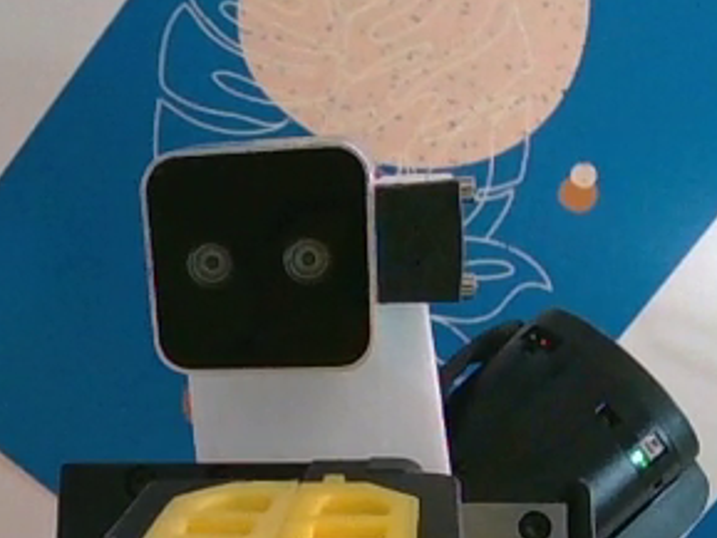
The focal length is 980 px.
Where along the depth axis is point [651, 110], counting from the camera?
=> 724 millimetres
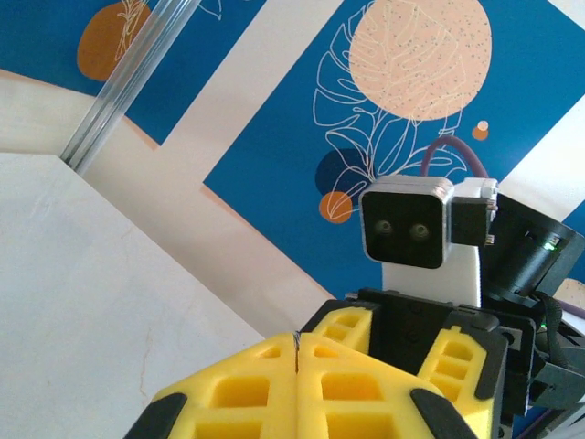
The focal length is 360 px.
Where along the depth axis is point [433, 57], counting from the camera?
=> 622 millimetres
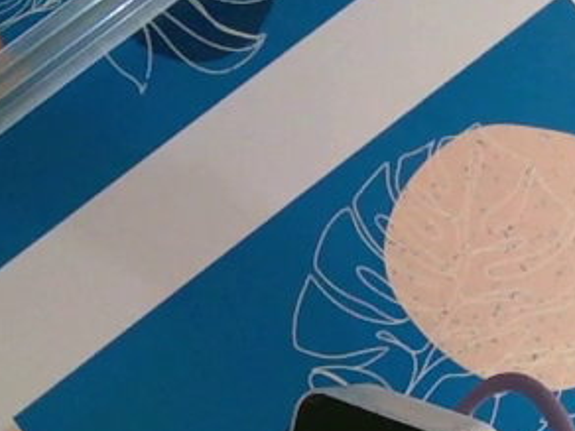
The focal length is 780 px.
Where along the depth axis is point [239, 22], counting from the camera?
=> 714 millimetres
